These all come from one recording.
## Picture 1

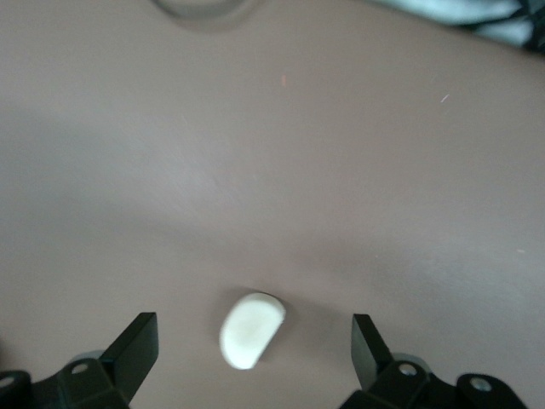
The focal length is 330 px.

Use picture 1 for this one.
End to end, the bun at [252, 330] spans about 7 centimetres.
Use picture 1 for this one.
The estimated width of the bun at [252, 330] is 4 centimetres.
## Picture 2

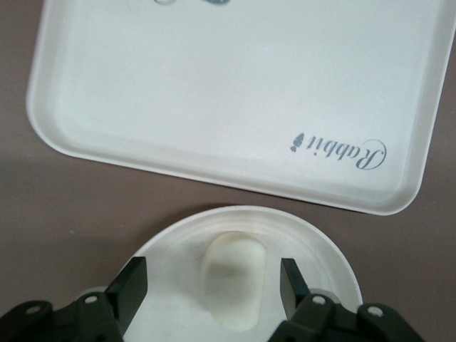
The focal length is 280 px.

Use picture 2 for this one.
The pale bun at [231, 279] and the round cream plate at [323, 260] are 8 centimetres apart.
